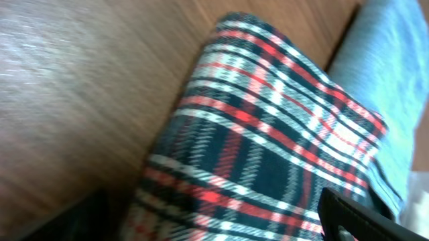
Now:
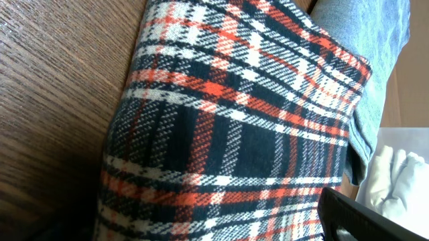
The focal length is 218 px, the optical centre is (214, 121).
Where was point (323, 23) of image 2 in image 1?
[339, 79]
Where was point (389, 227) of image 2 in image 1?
on the gripper
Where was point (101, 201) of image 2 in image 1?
on the gripper
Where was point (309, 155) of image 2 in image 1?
hidden
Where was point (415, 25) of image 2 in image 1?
out of view
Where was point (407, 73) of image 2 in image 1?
out of view
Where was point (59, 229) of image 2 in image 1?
on the gripper
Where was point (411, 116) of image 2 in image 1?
out of view
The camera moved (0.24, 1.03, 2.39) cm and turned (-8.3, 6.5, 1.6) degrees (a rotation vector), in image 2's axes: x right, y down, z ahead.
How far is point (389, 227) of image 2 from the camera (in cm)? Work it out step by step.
In image 1: it moves with the camera, so can't triangulate
Estimated depth ≈ 6.1 cm
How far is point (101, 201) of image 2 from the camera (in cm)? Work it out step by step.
In image 1: it moves with the camera, so can't triangulate
Estimated depth ≈ 7.5 cm
